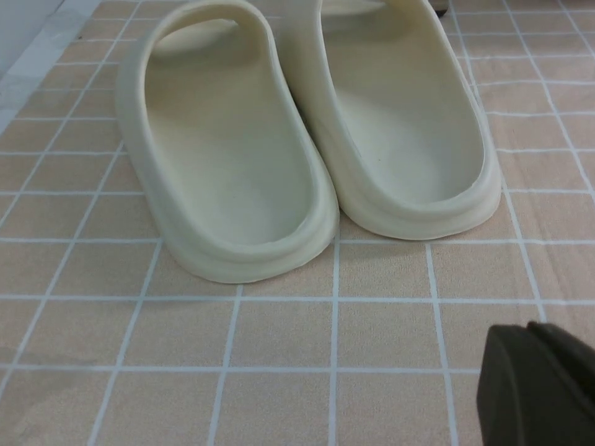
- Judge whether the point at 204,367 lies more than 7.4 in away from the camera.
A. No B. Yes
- B
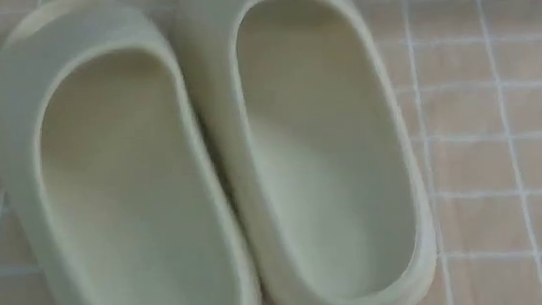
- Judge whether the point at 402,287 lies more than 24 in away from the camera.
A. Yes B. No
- B
